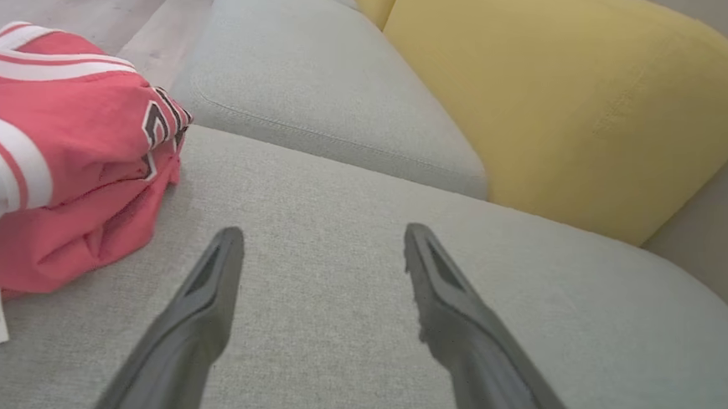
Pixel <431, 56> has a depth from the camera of 115.7cm.
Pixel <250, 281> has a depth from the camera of 27.0cm.
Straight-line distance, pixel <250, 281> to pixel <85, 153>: 12.9cm.
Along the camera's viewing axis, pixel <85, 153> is 18.4cm out.
